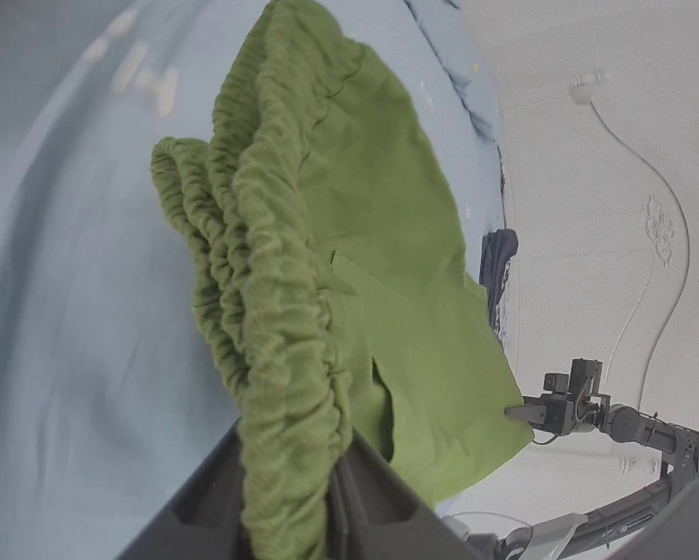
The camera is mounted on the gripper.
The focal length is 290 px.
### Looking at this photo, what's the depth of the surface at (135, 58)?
approximately 3.2 inches

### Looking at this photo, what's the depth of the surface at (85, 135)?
approximately 2.8 inches

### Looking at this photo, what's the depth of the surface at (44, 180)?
approximately 2.4 inches

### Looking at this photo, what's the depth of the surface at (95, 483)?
approximately 2.8 inches

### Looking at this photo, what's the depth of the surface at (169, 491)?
approximately 3.8 inches

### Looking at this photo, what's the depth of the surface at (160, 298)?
approximately 3.9 inches

